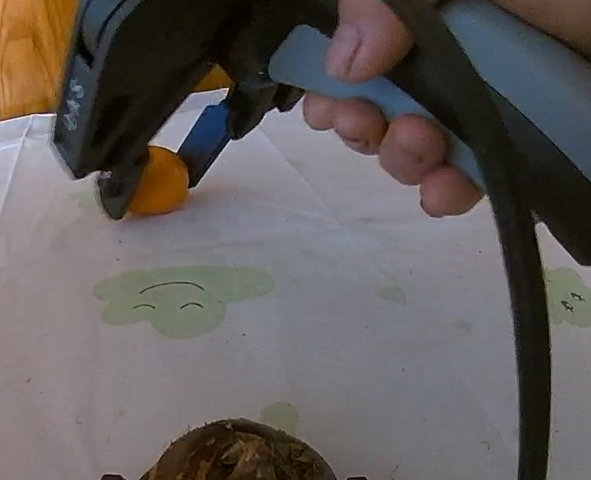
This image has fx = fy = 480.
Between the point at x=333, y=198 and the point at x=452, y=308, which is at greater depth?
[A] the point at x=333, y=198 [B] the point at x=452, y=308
A
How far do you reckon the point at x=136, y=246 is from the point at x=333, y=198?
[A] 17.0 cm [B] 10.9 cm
B
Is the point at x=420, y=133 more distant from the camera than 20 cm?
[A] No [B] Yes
A
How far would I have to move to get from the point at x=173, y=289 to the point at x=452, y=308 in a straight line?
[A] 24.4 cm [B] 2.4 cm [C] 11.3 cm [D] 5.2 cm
C
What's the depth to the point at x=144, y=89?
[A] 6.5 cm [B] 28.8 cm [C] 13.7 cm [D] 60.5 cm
C
